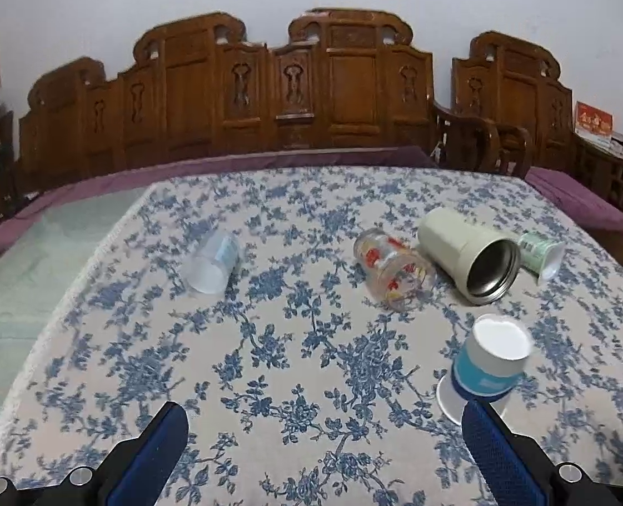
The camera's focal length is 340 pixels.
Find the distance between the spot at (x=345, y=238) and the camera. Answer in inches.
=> It's roughly 20.6 in from the lens.
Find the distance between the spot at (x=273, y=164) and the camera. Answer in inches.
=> It's roughly 48.8 in from the lens.
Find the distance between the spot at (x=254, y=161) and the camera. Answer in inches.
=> It's roughly 50.0 in from the lens.
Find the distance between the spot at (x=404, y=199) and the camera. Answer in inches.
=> It's roughly 25.8 in from the lens.
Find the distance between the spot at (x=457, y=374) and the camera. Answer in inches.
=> It's roughly 9.7 in from the lens.
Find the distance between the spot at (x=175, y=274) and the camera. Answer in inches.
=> It's roughly 18.1 in from the lens.
